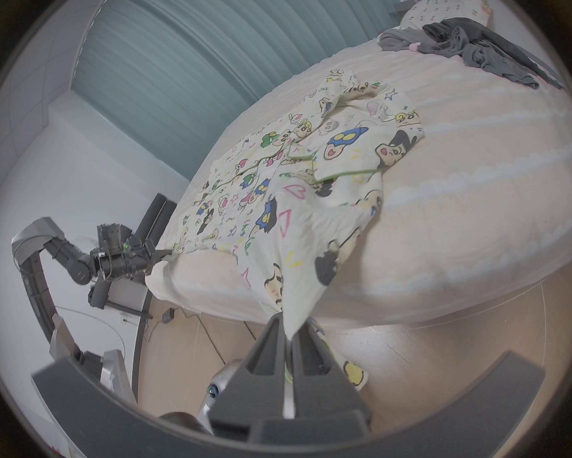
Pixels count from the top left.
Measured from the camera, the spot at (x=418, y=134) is 12.5cm away.
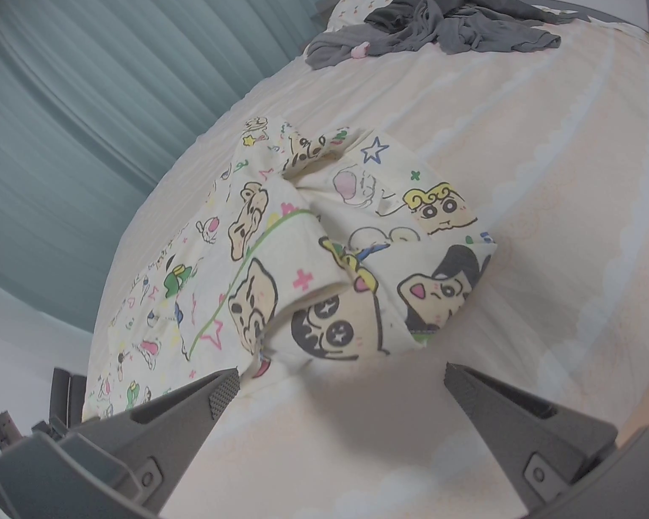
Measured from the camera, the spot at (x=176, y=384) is 16.2cm away.
